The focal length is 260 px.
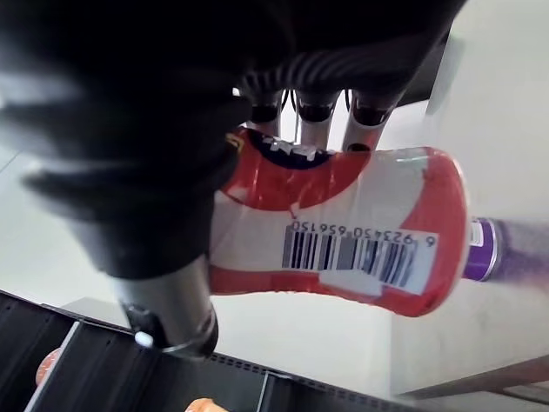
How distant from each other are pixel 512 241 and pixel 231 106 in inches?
9.02

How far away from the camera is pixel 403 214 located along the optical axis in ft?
0.306

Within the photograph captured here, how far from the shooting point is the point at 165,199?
0.195 ft

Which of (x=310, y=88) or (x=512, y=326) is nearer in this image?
(x=310, y=88)

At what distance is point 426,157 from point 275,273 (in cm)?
6.9

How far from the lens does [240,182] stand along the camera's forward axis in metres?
0.092

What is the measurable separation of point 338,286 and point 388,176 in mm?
46

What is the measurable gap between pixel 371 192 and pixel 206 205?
0.059 metres

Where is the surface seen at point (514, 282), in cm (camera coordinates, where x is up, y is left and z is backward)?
(-5.2, -16.2, -18.0)

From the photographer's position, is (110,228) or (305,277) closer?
(110,228)

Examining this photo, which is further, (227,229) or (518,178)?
(518,178)

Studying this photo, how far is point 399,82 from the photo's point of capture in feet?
0.280

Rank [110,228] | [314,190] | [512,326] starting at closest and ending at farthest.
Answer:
[110,228], [314,190], [512,326]

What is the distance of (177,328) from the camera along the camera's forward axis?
0.075 metres

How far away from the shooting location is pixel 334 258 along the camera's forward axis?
9.8cm

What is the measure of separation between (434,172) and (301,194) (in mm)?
47

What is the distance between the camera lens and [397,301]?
96 mm

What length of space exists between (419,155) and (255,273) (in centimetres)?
7.5

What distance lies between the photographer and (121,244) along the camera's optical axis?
0.209 ft

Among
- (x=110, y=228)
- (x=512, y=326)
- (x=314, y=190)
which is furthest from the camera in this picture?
(x=512, y=326)

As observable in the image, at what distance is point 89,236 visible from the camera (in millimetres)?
64

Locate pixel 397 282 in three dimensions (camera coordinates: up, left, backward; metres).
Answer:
(-0.028, -0.044, -0.095)

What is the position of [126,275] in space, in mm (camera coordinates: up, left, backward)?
(-18, 39, -68)
